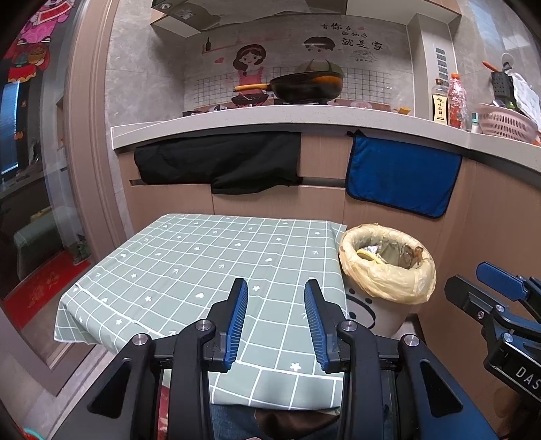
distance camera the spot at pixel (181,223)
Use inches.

Maybe 26 inches.

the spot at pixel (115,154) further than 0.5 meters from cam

Yes.

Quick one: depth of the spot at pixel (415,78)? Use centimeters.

Its depth is about 76 centimeters.

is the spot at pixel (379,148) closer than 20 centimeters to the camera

No.

